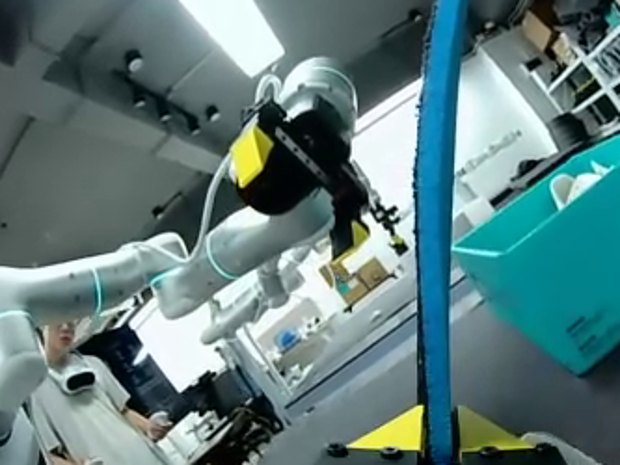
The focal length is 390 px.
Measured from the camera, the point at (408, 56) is 468 centimetres away.
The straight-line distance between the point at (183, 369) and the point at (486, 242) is 555 centimetres.
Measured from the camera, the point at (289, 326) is 473 centimetres away.
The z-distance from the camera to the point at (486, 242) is 62 centimetres.
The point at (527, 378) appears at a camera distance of 34 centimetres.
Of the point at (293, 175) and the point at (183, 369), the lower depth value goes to the point at (293, 175).
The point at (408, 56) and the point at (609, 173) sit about 505 centimetres from each other.
